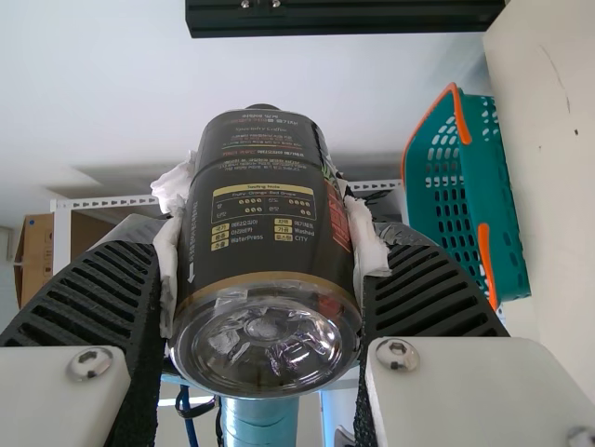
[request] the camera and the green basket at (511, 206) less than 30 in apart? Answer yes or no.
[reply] Yes.
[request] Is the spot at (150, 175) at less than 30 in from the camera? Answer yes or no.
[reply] No.
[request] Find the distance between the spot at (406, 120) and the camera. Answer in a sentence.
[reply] In camera coordinates, the spot at (406, 120) has a depth of 36.8 in.
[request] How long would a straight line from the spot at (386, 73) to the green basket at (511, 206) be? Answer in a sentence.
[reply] The distance from the spot at (386, 73) to the green basket at (511, 206) is 14.3 in.
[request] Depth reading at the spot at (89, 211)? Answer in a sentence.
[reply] Measured from the camera, the spot at (89, 211) is 47.6 in away.
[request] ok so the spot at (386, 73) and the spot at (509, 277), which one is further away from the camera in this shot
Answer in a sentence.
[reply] When the spot at (386, 73) and the spot at (509, 277) are compared by camera distance, the farther is the spot at (386, 73).
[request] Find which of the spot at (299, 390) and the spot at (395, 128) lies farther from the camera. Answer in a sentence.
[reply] Between the spot at (299, 390) and the spot at (395, 128), the object deeper in the scene is the spot at (395, 128).
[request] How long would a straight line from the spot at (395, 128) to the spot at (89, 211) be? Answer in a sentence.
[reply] As the crow flies, the spot at (395, 128) to the spot at (89, 211) is 39.7 in.
